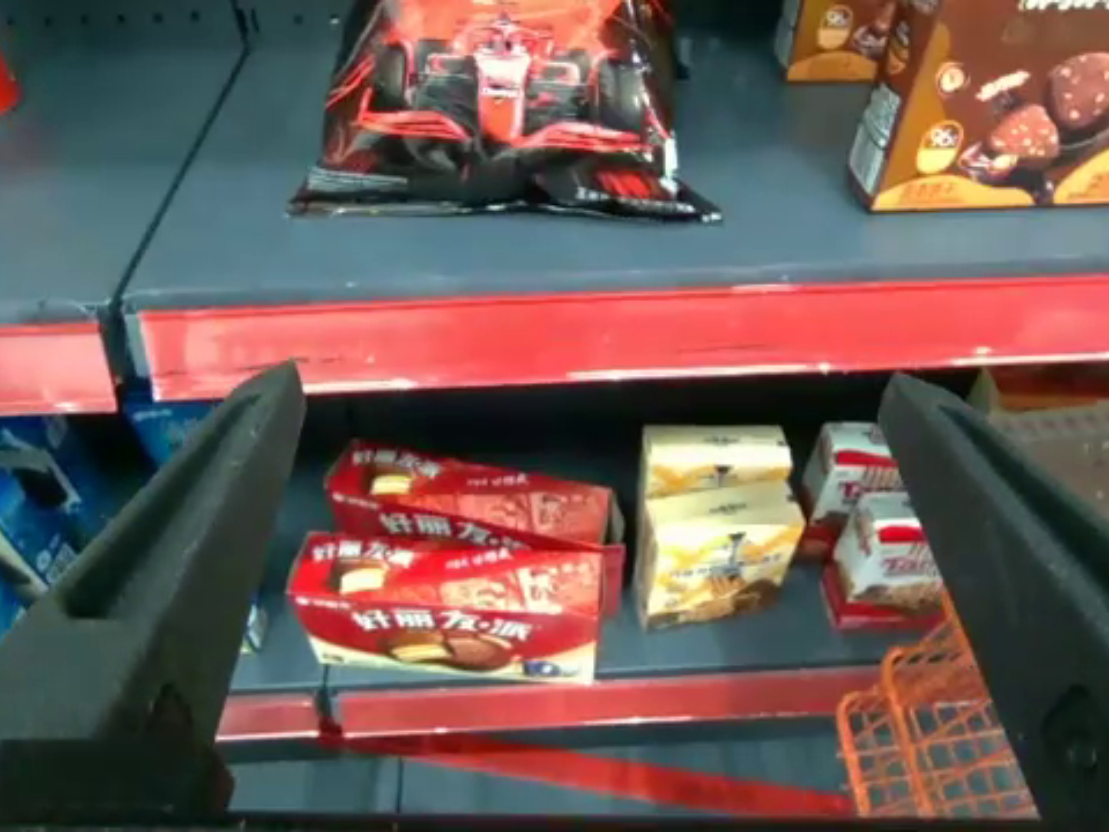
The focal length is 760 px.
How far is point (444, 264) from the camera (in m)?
0.338
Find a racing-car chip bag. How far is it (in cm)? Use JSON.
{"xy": [497, 95], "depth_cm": 31.7}
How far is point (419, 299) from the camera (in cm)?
32.6
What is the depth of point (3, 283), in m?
0.342
